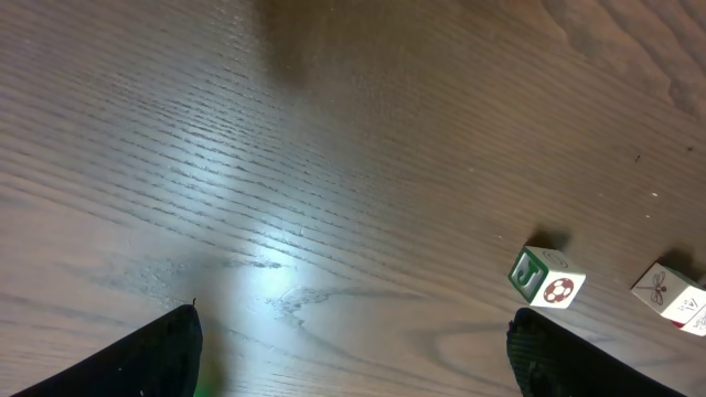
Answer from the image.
* **lens-to-soccer-ball block at 545,277 distance:** 226 mm
* **sideways alignment to the soccer-ball block at 545,277:** 121 mm to the right
